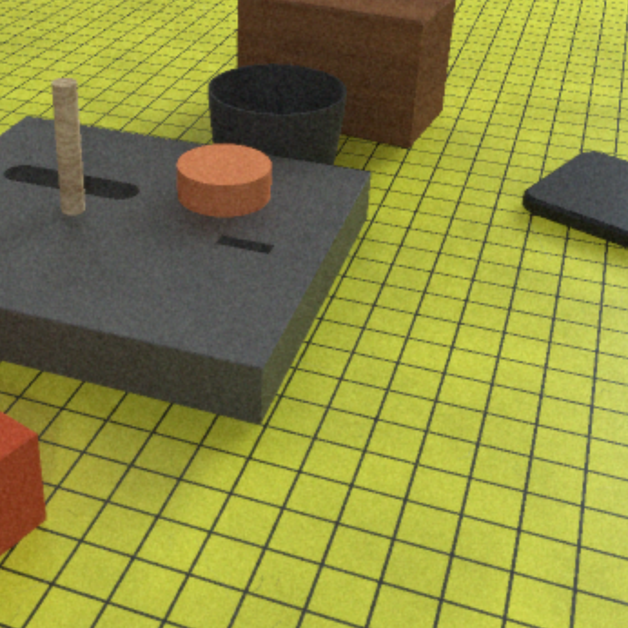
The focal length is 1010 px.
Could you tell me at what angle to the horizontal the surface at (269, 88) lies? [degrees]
roughly 85 deg

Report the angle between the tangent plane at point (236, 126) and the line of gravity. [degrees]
roughly 5 deg

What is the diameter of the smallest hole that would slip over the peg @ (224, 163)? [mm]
roughly 40 mm

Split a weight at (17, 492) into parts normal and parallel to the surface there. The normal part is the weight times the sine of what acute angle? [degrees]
roughly 0 deg

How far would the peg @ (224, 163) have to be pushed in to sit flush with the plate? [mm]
roughly 15 mm

